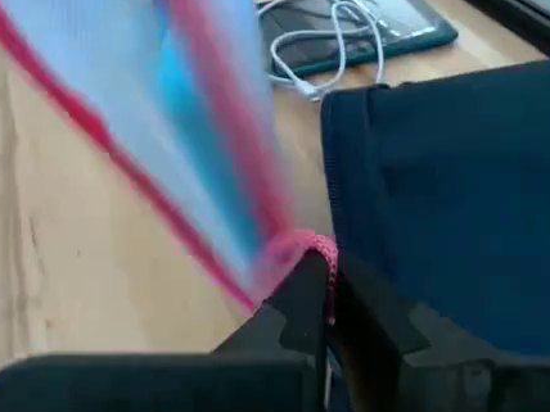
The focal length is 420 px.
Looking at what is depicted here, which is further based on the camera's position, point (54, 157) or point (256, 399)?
point (54, 157)

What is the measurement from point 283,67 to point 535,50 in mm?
213

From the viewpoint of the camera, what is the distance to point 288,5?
0.370m

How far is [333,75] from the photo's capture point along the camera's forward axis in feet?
1.065

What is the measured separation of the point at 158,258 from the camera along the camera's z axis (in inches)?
9.44

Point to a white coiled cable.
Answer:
[327, 37]

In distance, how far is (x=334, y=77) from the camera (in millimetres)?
306

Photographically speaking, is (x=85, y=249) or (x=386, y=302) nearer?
(x=386, y=302)

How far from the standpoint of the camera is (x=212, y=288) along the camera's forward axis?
0.228 meters

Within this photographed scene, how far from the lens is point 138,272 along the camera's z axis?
0.773 ft

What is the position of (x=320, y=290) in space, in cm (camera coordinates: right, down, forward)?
(0.9, 1.6, 8.0)

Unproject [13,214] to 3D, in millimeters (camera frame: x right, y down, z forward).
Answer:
(-161, 5, 263)

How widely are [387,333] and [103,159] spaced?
0.263m

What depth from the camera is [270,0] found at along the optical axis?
0.374 meters

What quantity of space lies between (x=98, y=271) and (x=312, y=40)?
23.6 cm

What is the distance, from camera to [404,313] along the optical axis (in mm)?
70

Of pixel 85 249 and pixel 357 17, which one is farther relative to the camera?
pixel 357 17

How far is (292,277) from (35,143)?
0.279 metres
